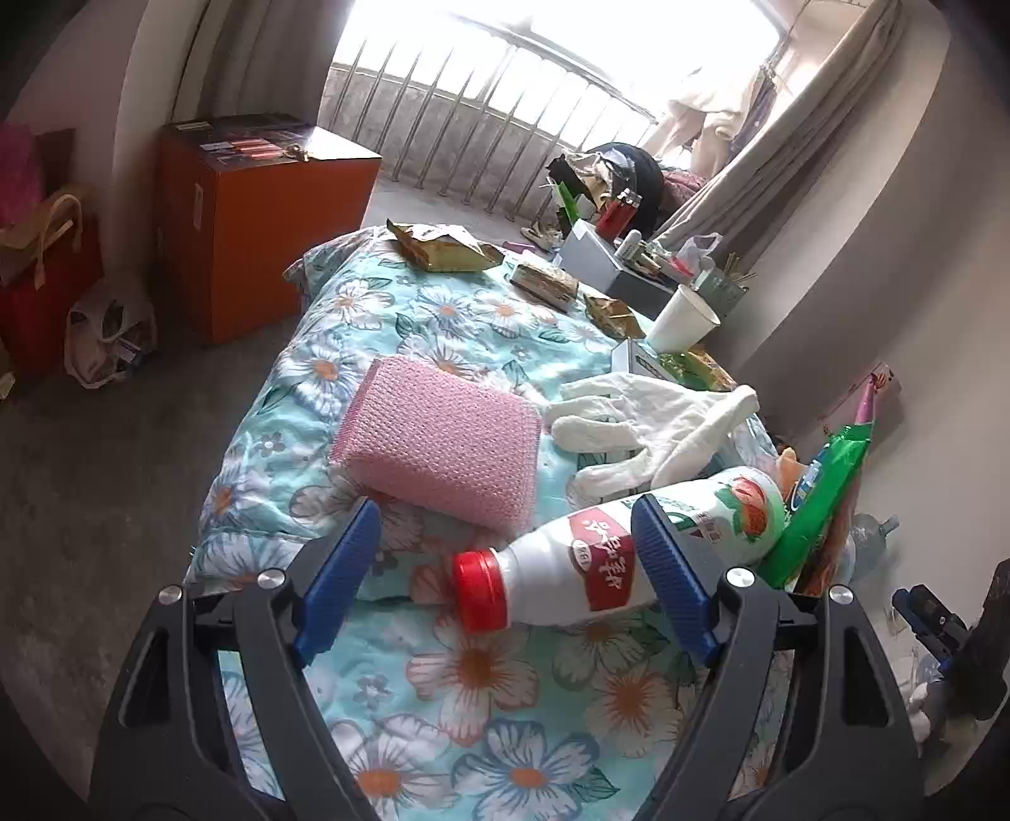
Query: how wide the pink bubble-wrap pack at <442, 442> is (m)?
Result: The pink bubble-wrap pack at <442, 442>: about 0.106 m.
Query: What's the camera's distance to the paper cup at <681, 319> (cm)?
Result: Looks like 44.1 cm.
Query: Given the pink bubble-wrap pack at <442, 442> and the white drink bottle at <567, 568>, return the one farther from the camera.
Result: The pink bubble-wrap pack is more distant.
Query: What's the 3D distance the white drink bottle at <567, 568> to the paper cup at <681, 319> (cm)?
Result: Best guess: 38.4 cm.
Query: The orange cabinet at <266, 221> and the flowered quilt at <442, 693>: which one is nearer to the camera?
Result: The flowered quilt is in front.
